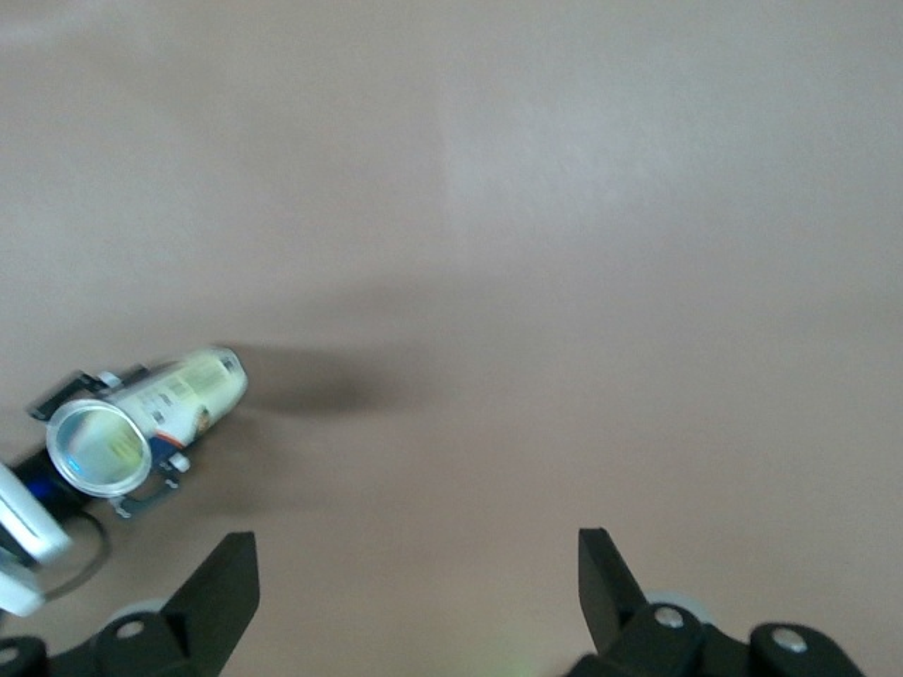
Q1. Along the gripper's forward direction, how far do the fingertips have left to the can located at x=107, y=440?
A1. 28.8 cm

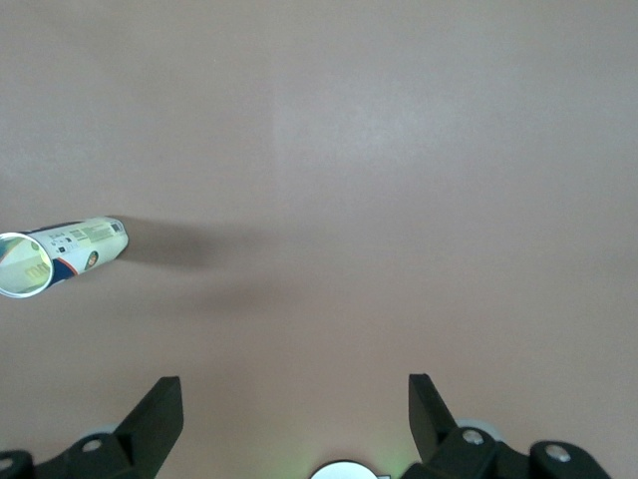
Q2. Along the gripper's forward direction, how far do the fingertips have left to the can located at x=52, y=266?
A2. 28.1 cm

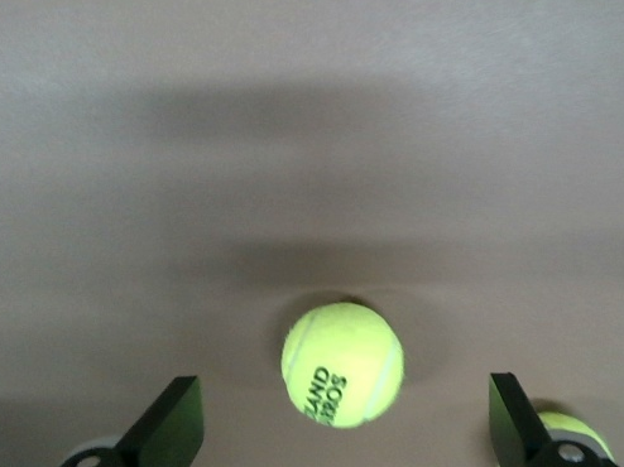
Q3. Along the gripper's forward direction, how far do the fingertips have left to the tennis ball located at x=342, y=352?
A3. 8.9 cm

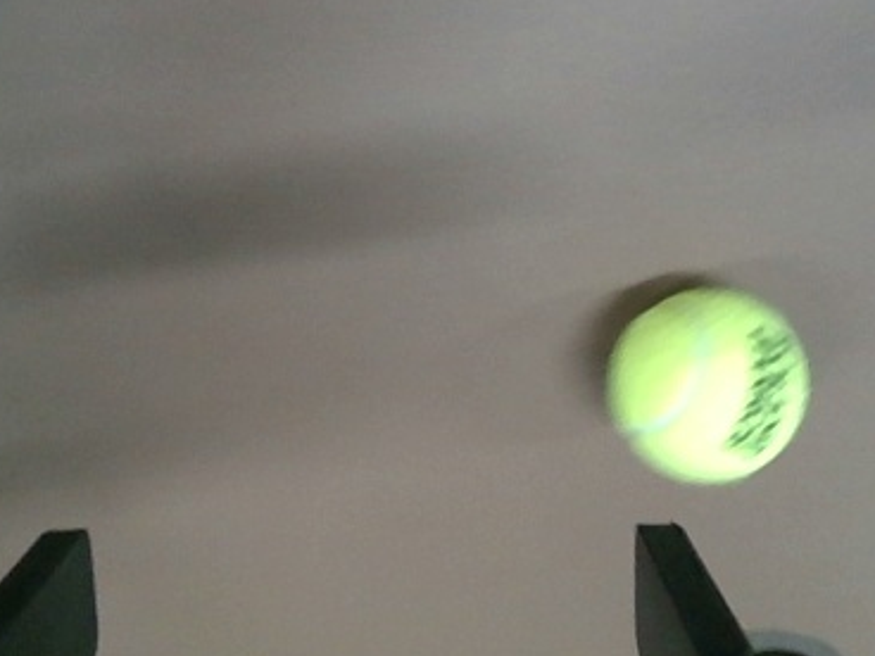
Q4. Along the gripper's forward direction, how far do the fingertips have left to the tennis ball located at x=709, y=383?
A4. 14.5 cm

